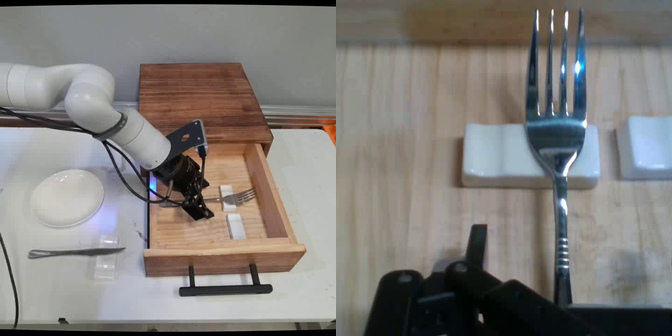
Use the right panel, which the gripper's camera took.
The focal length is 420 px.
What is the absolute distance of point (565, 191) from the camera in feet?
0.71

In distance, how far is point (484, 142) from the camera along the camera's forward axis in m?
0.23

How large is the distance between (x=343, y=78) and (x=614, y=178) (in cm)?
17.1

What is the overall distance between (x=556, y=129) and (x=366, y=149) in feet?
0.35

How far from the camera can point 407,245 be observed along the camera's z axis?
22.1 cm

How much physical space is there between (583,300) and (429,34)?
17.5cm

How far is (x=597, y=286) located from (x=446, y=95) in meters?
0.14

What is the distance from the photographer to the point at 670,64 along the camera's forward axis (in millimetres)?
266

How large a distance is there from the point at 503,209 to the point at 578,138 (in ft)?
0.18

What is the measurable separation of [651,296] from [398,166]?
0.15 m

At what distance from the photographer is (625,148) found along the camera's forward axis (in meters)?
0.23

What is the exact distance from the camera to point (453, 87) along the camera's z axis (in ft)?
0.84

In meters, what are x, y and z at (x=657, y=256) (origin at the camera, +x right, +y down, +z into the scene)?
(0.080, 0.046, 0.223)

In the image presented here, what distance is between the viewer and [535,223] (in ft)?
0.74

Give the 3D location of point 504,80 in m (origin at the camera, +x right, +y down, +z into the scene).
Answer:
(0.001, -0.053, 0.259)

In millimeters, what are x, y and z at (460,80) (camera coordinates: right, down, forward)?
(-27, -53, 258)

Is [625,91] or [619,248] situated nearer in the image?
[619,248]

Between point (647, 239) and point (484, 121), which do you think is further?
point (484, 121)

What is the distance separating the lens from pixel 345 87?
0.836 feet

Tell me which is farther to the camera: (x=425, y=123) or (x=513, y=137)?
(x=425, y=123)

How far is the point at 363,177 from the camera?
23.5 centimetres
